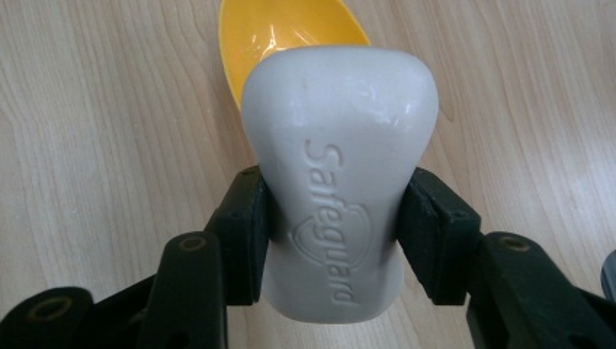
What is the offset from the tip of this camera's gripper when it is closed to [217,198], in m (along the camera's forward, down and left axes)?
(0.083, 0.009, 0.065)

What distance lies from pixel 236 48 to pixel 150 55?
0.06 metres

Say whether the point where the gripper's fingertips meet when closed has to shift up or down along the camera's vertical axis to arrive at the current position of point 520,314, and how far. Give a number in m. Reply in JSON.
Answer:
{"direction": "down", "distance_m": 0.017}

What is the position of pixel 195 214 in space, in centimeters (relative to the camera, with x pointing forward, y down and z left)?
(19.3, 2.5, 6.8)

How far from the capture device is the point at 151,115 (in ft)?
0.64

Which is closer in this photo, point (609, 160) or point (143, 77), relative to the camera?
point (143, 77)

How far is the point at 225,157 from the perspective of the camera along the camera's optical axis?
0.655ft

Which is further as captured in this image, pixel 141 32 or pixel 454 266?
pixel 141 32

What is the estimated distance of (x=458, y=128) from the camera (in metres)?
0.23

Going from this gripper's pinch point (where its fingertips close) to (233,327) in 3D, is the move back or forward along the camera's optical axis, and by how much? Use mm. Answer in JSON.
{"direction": "forward", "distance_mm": 75}

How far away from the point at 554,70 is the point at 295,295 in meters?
0.28

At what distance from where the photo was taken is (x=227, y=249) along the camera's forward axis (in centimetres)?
7.1

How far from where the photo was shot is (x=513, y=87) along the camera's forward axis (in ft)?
0.78

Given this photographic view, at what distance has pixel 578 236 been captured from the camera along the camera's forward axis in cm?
23.0

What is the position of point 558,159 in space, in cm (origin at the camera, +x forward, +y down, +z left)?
(23.6, -1.1, -18.9)

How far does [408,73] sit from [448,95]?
17.6 centimetres

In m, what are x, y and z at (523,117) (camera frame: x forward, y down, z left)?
(0.236, -0.043, -0.163)

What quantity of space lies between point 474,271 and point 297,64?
0.207 ft

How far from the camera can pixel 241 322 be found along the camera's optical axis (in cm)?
18.9

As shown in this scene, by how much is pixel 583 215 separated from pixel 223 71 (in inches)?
10.98

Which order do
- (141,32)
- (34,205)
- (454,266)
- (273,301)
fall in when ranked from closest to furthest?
1. (454,266)
2. (273,301)
3. (34,205)
4. (141,32)

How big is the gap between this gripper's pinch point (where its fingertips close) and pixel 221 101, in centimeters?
12.4

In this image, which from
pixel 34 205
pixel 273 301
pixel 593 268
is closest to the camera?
pixel 273 301

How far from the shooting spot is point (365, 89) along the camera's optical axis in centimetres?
7.3

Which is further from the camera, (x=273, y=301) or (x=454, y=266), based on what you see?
(x=273, y=301)

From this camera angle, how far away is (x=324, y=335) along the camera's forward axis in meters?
0.20

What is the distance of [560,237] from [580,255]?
20 millimetres
